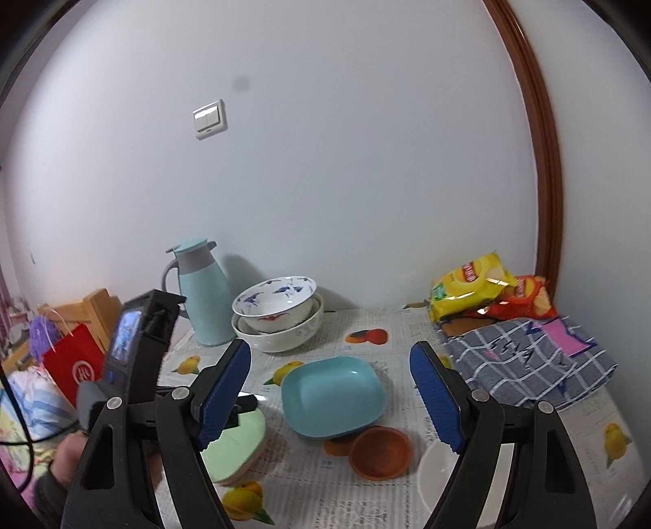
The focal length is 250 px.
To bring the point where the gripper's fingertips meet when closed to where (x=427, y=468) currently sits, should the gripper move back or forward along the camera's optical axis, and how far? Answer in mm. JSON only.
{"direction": "forward", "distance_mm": 48}

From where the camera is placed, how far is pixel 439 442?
0.196 metres

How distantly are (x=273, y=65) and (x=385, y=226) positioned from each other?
1.540ft

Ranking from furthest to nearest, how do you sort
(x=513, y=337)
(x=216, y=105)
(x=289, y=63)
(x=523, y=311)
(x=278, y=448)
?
(x=216, y=105), (x=289, y=63), (x=523, y=311), (x=513, y=337), (x=278, y=448)

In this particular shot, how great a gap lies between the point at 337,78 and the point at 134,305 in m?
0.552

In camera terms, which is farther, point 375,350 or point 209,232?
point 209,232

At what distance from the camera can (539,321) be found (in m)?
0.326

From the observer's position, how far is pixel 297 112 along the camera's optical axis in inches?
18.04

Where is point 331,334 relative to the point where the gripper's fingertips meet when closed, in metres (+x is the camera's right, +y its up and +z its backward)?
(0.000, -0.082, -0.388)

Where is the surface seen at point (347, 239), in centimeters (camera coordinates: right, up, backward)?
(3.8, 8.5, -55.6)

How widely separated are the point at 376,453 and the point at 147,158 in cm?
85.4

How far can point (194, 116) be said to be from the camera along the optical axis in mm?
466

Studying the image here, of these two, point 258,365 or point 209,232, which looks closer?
point 258,365

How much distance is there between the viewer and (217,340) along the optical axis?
0.531 meters

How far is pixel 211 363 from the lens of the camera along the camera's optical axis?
1.527 feet

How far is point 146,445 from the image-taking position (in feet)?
0.337

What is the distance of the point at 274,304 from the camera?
0.574m

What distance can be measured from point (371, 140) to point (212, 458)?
632 millimetres

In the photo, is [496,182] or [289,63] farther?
[496,182]

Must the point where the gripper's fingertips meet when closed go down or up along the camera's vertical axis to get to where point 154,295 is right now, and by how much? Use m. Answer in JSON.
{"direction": "up", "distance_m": 0.024}

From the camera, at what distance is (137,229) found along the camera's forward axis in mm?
609

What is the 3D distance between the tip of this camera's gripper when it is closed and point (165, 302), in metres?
0.123

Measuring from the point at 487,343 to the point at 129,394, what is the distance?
43.7cm

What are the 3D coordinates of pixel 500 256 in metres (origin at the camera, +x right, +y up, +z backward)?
(0.425, 0.054, -0.524)

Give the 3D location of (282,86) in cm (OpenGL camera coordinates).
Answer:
(-10.9, 42.8, -43.4)

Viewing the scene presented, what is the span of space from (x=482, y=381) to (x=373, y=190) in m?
0.421

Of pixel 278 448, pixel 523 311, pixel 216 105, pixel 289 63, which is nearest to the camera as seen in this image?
pixel 278 448
